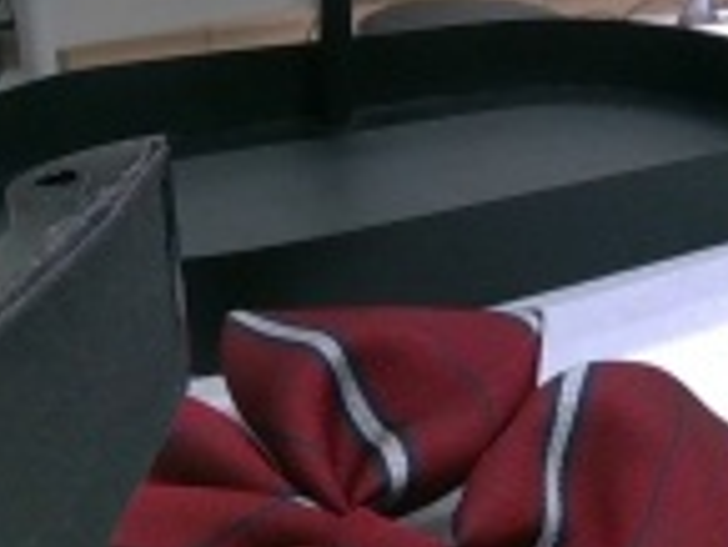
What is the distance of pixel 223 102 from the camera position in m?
0.391

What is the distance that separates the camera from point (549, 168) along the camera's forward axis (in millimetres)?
374

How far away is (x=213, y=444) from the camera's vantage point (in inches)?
7.29

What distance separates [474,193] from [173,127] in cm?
10.9

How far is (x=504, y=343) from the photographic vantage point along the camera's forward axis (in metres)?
0.204

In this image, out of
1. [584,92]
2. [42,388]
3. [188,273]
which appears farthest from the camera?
[584,92]

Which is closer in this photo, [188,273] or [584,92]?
[188,273]

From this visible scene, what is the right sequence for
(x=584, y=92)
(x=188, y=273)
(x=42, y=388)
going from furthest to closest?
(x=584, y=92), (x=188, y=273), (x=42, y=388)

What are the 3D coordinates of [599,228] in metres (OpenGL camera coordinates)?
(0.064, 0.012, -0.290)

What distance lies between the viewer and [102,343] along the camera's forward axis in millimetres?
88

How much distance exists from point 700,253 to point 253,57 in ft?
0.570

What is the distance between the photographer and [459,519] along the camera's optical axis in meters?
0.175

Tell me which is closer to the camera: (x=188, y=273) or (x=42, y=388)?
(x=42, y=388)

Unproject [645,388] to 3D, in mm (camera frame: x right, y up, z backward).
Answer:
(51, -21, -194)

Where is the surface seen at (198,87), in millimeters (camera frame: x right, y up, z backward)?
(-57, 65, -385)

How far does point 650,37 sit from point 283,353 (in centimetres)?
28.1

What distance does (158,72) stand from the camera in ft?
1.239

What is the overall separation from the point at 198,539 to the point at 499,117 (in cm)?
28.5

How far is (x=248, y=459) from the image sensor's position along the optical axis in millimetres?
183

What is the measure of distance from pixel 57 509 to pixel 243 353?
4.74 inches

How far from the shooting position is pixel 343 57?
0.398 meters

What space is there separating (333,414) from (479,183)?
0.185 meters

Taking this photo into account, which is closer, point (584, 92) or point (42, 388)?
point (42, 388)
